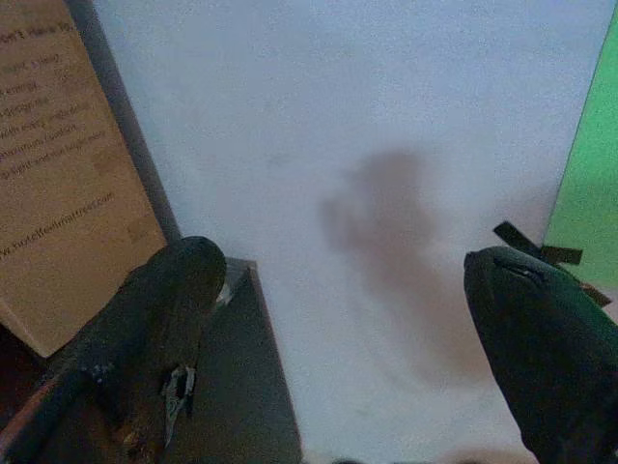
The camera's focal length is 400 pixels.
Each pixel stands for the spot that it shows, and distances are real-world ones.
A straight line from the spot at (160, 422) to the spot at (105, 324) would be 2.1 cm long.
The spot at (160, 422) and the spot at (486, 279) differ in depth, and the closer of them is the spot at (160, 422).
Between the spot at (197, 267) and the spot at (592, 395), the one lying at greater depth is the spot at (197, 267).
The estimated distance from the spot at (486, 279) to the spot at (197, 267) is 6.6 cm.
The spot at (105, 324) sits 6.4 cm from the camera.
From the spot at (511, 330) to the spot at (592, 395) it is 2.1 cm.
